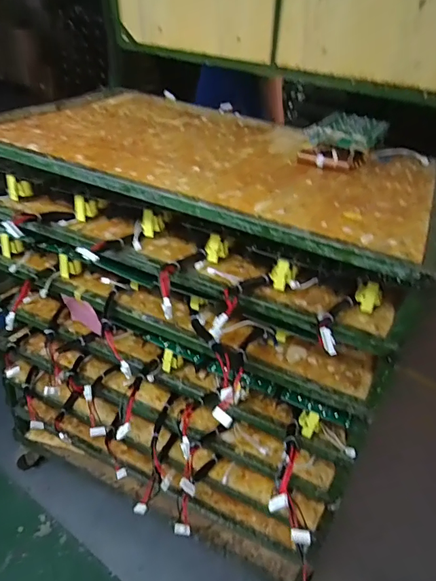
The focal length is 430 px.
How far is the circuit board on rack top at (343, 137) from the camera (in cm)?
86.8
